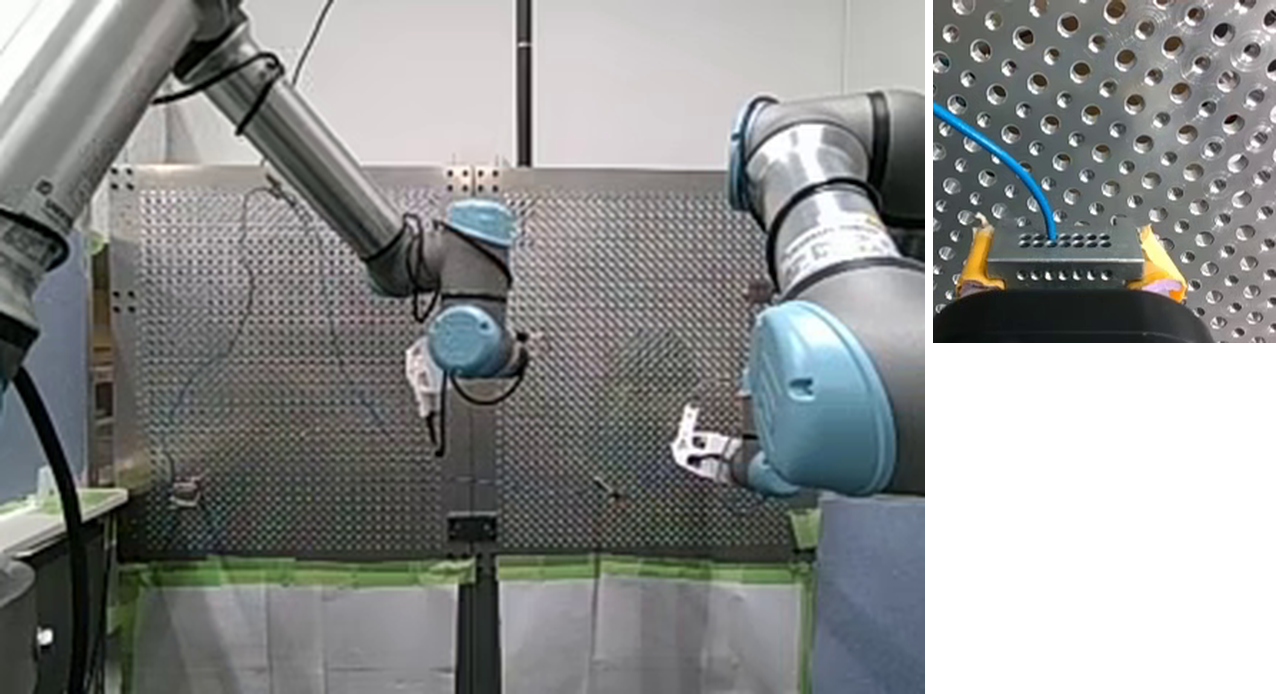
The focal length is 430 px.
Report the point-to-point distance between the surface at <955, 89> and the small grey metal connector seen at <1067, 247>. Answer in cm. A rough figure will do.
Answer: 11 cm
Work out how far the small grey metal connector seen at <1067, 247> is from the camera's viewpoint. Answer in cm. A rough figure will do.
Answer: 12 cm
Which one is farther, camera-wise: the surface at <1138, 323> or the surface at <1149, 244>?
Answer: the surface at <1149, 244>
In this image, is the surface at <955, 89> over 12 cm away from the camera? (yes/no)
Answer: yes
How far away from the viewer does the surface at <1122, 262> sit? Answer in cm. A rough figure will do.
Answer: 12 cm
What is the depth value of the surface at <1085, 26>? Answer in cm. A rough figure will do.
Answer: 18 cm
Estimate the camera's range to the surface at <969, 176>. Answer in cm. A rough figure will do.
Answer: 21 cm
